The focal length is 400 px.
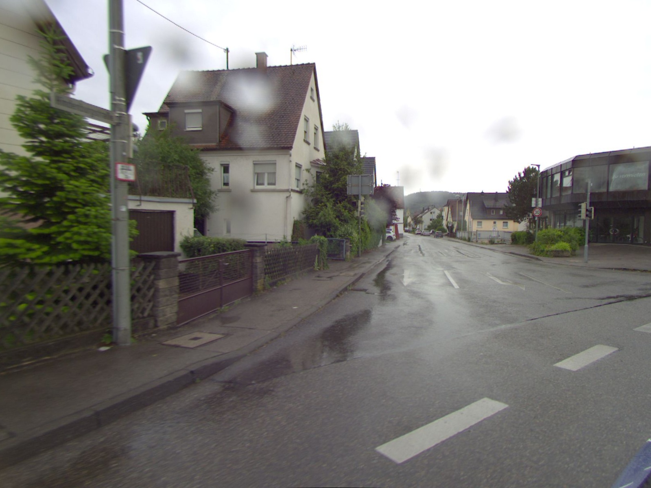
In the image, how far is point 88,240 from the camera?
5.23m

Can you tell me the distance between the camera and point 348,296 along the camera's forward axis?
927cm

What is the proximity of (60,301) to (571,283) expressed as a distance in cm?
1275

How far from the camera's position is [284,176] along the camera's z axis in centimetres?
2065

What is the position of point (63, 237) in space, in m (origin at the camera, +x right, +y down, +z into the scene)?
(-3.25, -0.08, 5.11)

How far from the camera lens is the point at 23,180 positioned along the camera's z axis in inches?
209

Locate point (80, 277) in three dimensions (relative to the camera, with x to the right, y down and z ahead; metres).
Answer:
(-2.83, 0.37, 4.75)

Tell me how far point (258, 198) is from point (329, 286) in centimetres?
1193

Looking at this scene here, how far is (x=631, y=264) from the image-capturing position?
1874cm

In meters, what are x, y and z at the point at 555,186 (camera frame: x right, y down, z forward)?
(21.99, -5.27, 38.01)

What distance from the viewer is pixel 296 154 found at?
841 inches

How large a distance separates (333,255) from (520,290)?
10.9 metres

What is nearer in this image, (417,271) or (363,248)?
(417,271)

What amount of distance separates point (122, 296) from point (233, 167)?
55.9ft

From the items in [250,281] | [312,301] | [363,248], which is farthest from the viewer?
[363,248]

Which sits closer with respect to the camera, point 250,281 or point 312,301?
point 312,301

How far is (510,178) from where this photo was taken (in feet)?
148

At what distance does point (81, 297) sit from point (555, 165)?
138 ft

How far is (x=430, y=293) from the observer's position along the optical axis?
9.91 metres

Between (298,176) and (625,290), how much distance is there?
617 inches

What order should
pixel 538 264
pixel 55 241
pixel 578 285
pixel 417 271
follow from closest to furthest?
1. pixel 55 241
2. pixel 578 285
3. pixel 417 271
4. pixel 538 264

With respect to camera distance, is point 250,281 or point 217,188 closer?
point 250,281

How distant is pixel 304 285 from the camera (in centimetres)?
1040
